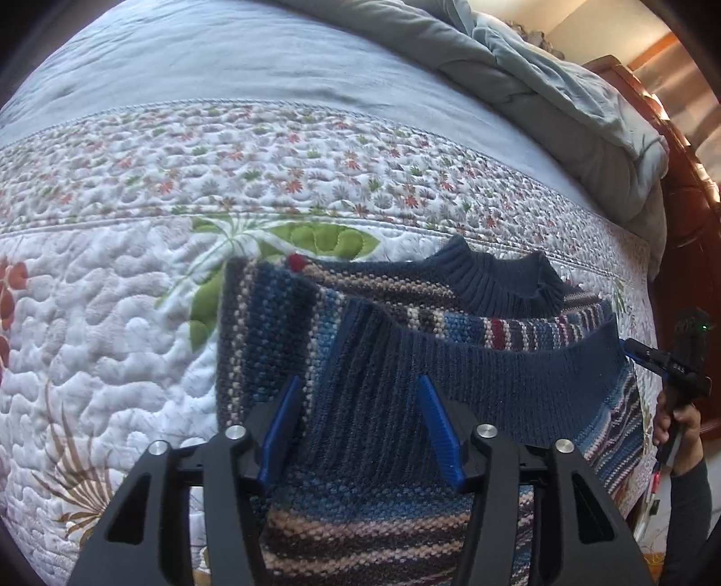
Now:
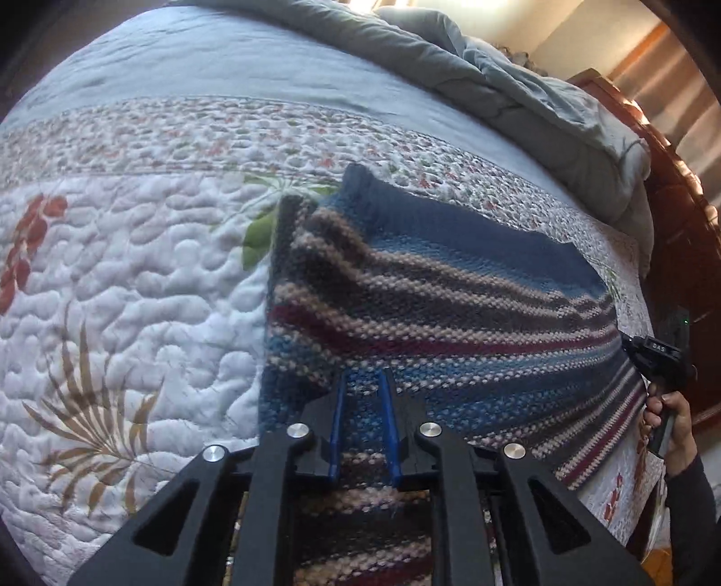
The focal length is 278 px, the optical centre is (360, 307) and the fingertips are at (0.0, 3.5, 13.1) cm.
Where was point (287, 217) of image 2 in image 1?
[229, 291]
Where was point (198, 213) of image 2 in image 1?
[143, 283]
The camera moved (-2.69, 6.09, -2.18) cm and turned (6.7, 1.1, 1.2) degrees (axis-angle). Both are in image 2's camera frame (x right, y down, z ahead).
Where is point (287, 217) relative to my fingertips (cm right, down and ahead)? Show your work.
Same point in image 1: (229, 291)
Lens distortion: small
Without the rotation = (229, 291) rotated by (-6.7, -1.1, -1.2) degrees = (222, 326)
Disparity in y = 326 − 217 = 109 px
Pixels from centre = 326 − 307 = 19 px
Depth = (focal length × move down − pixels from centre × move ahead) / disparity = (278 × 6.09 − 19 × (-2.18)) / 109 = (1693.02 − (-41.42)) / 109 = 1734.44 / 109 = 15.9 cm
Right of the camera ≈ -4.4 cm
Down from the camera ≈ -5.4 cm
From the fingertips = (right, down, depth) − fingertips = (-4.4, -5.4, 15.9) − (0.0, 3.5, 13.1) = (-4.4, -8.9, 2.8) cm
Is that point where the fingertips would close? no
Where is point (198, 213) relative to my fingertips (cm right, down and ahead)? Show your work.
Same point in image 1: (143, 283)
Lens distortion: too large to triangulate
Estimated depth ≈ 14.6 cm
Right of the camera ≈ -10.2 cm
Down from the camera ≈ -5.9 cm
From the fingertips = (right, down, depth) − fingertips = (-10.2, -5.9, 14.6) − (0.0, 3.5, 13.1) = (-10.2, -9.4, 1.5) cm
Is that point where the fingertips would close? no
